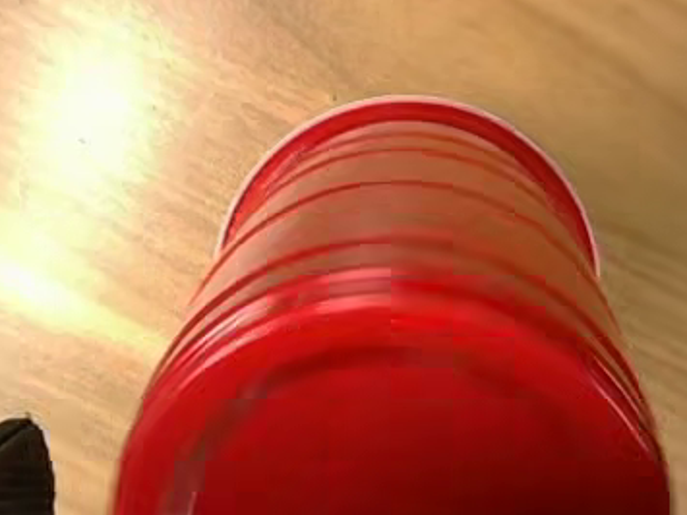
Point (513,332) lies at roughly 3 inches from the camera.
The depth gap between point (351,318) and the farther point (662,372) is 5 inches.
The direct distance between point (331,291) and point (95,99) works out to 5 inches.
The distance from point (351,318) to point (662,372) is 6 inches.
Depth-wise, of point (95,99) and point (331,291), the nearer is point (331,291).
Judging by eye, point (627,64) is 7 inches from the camera.
